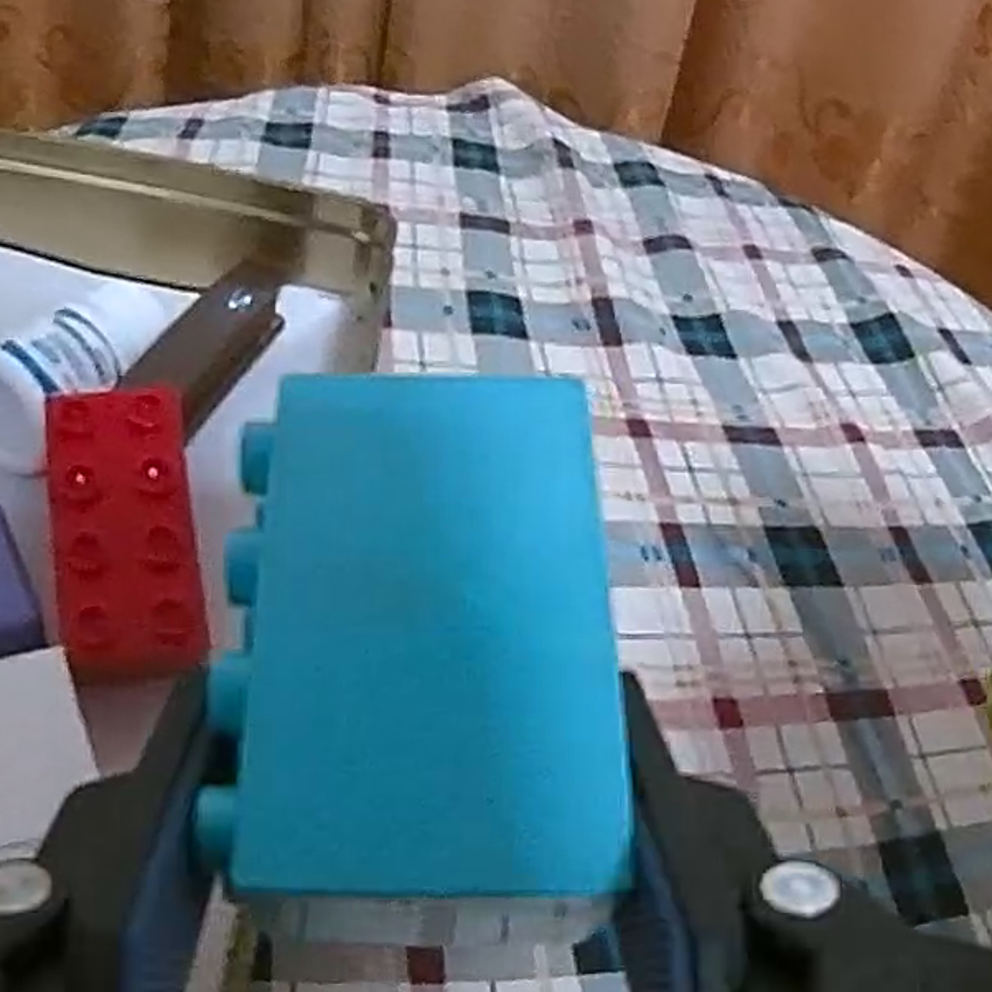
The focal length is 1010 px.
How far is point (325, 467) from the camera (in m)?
0.114
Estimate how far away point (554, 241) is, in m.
0.388
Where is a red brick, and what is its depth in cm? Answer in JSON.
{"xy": [122, 531], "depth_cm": 20.6}
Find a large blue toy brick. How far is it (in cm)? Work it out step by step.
Location: (427, 638)
Endpoints: (240, 643), (616, 636)
Size in pixels = sqrt((616 - 240)^2 + (643 - 636)^2) = 376 px
Real size: about 3.8 cm
Distance from the camera = focal length * real size / size in pixels = 1010 * 3.8 / 376 = 10.2 cm
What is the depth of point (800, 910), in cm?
7.3
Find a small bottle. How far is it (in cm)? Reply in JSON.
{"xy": [56, 374], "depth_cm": 23.4}
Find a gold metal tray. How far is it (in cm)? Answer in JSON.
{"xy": [304, 218], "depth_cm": 30.3}
